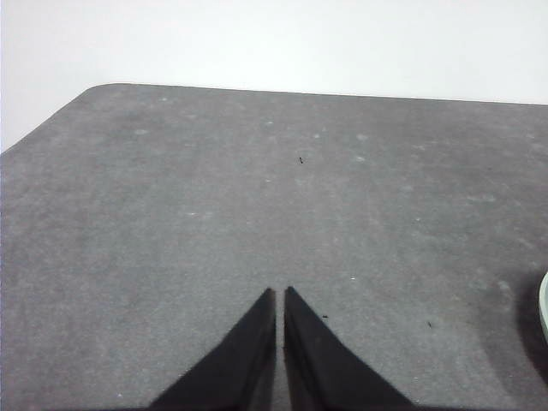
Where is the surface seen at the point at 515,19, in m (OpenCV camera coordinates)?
(0.394, -0.314, 0.654)

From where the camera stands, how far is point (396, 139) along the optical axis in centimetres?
54.9

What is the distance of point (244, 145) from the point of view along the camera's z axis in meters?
0.504

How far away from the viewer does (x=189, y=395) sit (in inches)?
2.74

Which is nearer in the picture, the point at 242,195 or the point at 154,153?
the point at 242,195

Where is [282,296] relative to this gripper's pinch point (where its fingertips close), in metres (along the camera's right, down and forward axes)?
(0.001, 0.037, 0.160)

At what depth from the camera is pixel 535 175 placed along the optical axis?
1.573 ft

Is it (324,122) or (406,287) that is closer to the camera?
(406,287)

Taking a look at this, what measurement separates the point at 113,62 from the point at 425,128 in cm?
52.5

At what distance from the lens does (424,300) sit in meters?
0.289

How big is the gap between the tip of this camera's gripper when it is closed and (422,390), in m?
0.155

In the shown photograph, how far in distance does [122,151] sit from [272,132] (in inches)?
7.83

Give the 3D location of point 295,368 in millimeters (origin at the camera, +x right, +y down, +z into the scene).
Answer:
(4, 39, 94)

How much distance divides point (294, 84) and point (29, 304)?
55.4 centimetres

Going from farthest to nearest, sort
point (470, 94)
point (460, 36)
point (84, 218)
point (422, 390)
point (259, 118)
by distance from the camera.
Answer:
point (470, 94), point (460, 36), point (259, 118), point (84, 218), point (422, 390)

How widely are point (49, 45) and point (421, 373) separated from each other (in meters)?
0.721

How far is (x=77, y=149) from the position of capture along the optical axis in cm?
46.2

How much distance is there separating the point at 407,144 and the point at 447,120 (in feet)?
0.466

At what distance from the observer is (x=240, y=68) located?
2.225ft

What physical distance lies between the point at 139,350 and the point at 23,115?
25.60 inches

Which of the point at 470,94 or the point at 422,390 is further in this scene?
the point at 470,94

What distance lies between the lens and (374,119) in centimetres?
61.3

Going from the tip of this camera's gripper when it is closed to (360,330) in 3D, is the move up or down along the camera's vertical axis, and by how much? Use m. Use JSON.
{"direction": "down", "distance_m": 0.054}

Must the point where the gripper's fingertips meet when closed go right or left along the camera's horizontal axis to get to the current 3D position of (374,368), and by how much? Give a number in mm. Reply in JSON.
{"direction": "right", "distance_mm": 56}

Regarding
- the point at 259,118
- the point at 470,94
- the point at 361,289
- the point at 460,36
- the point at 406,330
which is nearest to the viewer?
the point at 406,330

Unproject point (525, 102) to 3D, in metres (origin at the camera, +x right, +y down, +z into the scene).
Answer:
(0.461, -0.196, 0.736)

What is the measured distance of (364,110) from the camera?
0.646 meters
